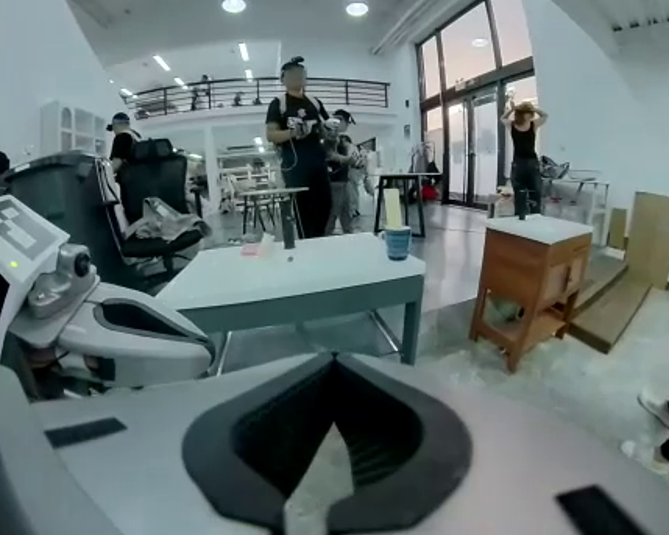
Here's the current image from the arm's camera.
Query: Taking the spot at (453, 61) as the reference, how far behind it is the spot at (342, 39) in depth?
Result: I'd say 1.06 m.
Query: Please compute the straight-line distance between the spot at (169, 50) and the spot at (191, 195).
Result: I get 6.24 m.
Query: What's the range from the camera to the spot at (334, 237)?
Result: Close to 0.96 m.
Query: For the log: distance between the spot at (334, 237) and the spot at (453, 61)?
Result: Just about 5.73 m.
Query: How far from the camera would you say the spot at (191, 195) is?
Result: It's 1.64 m away.
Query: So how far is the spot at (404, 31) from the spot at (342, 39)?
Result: Roughly 1.77 m.
